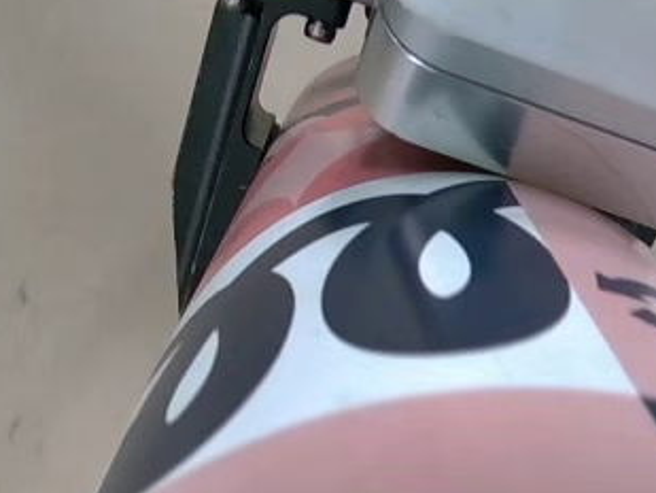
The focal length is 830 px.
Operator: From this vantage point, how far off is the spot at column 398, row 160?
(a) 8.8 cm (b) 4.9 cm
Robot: (a)
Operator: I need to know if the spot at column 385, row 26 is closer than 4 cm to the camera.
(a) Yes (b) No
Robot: (b)
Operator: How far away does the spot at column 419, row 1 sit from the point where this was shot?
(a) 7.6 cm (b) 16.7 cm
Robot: (a)
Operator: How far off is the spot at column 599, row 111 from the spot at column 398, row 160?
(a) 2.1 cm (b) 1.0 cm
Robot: (a)
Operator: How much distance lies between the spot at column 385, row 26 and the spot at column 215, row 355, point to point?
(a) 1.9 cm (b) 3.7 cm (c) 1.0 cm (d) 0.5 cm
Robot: (b)
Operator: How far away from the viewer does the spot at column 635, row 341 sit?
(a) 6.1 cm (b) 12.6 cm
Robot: (a)
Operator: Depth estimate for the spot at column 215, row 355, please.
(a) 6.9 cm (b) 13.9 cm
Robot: (a)
